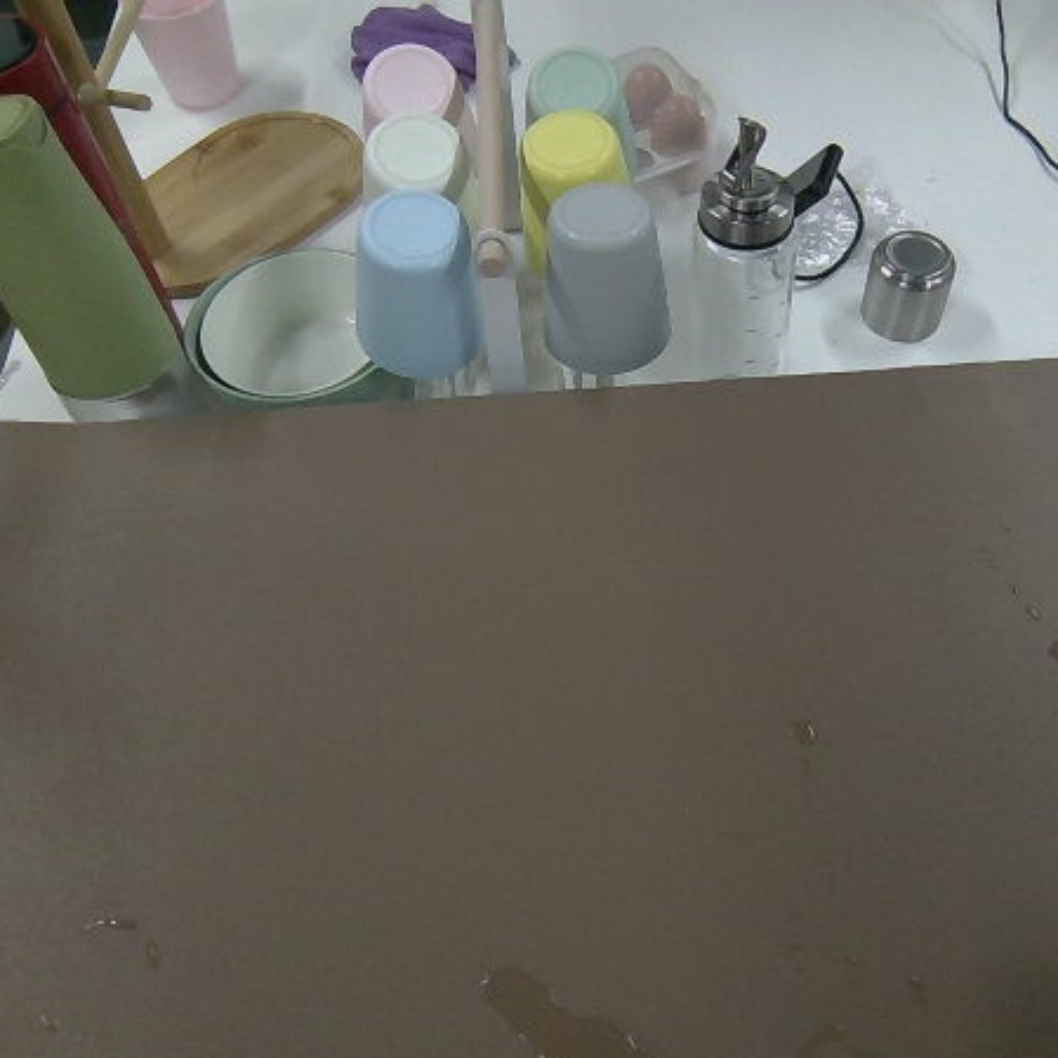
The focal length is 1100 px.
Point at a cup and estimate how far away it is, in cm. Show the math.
Location: (201, 71)
Opposite edges: (150, 60), (233, 42)
Size in the image = √((233 - 150)² + (60 - 42)²) = 85 px
Physical size ≈ 6.4 cm
Depth = focal length × physical size / size in the image = 1100 × 6.4 / 85 = 82.8 cm
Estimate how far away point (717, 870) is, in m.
0.45
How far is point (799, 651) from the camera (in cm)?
50.2
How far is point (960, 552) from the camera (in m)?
0.54
